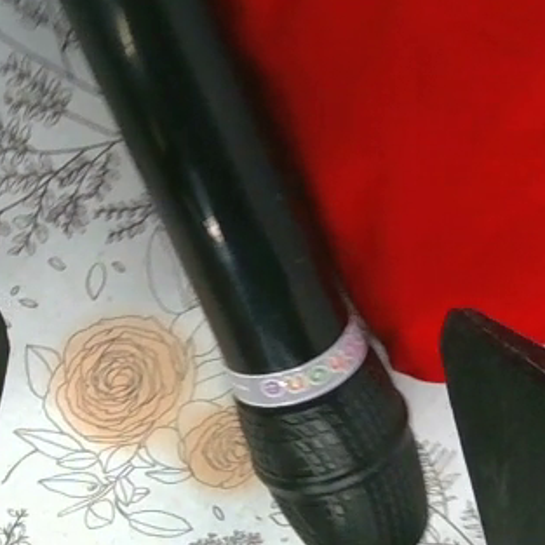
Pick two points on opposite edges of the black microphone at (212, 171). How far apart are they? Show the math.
Actual span ≈ 3.4 cm
Edge pixels: (151, 198), (283, 142)
Apparent span = √((283 - 151)² + (198 - 142)²) = 143 px
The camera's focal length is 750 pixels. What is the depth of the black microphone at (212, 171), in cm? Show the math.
Distance = focal length · actual span / apparent span = 750 · 3.4 / 143 = 17.8 cm
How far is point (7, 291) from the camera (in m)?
0.19
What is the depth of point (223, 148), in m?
0.17
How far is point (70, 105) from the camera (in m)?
0.19
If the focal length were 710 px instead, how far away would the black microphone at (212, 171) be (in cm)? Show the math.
Distance = focal length · actual span / apparent span = 710 · 3.4 / 143 = 16.9 cm
